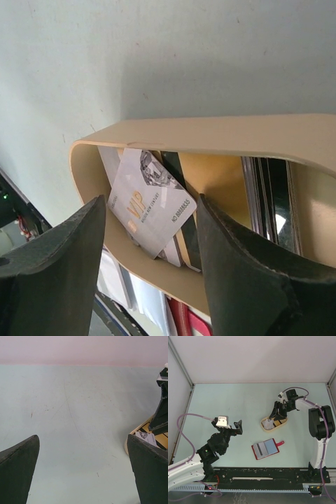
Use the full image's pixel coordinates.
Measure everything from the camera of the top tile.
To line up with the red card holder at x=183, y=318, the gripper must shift right.
